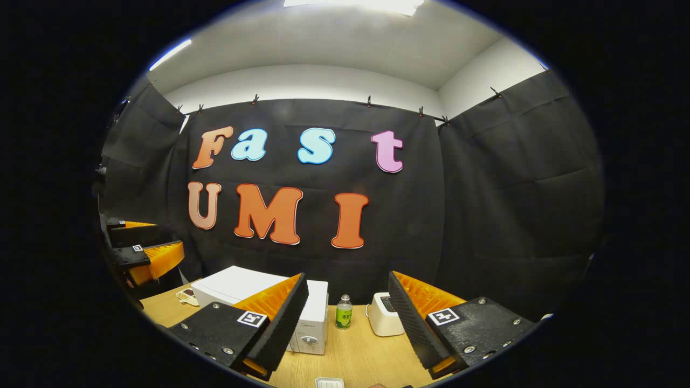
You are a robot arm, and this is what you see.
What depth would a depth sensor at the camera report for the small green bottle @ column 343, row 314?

47.4 cm

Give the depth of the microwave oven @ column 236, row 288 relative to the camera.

37.4 cm

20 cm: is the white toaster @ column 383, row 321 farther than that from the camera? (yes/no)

yes

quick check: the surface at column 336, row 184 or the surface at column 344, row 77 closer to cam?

the surface at column 336, row 184

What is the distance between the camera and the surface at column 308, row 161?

79.7 cm

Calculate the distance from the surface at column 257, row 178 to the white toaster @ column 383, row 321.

87.1 cm

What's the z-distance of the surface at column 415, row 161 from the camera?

87.8 cm

